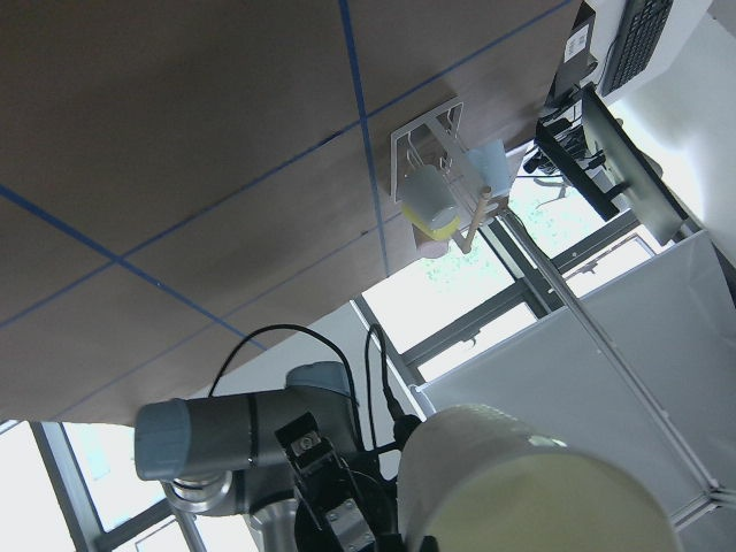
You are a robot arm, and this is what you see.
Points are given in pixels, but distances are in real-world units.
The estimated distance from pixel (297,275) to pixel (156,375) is 387 millimetres.
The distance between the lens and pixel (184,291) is 916 millimetres.
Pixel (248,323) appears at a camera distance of 1219 millimetres.
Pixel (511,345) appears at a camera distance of 2607 millimetres.
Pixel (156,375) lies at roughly 1178 millimetres from the camera.
